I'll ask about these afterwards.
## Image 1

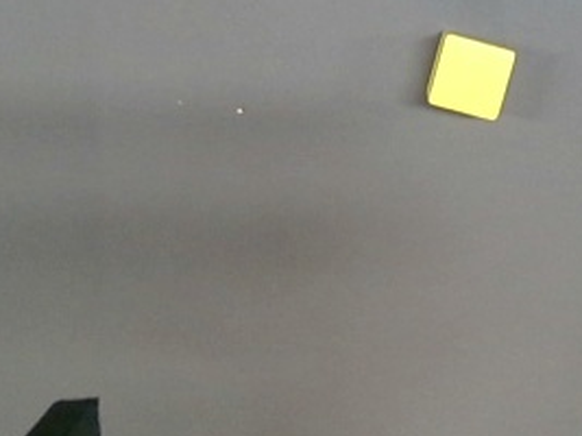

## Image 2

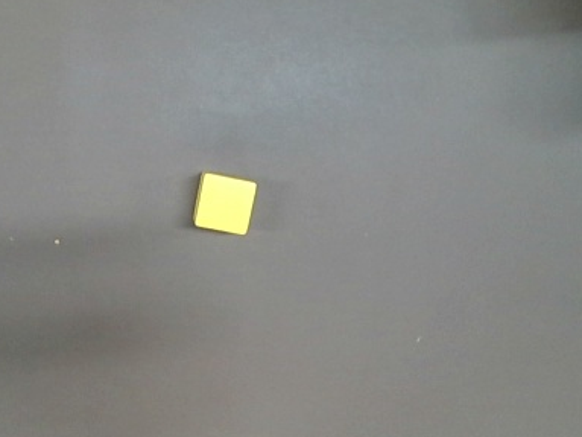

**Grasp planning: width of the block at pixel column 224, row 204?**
5.6 cm.

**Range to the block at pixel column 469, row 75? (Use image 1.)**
59.1 cm.

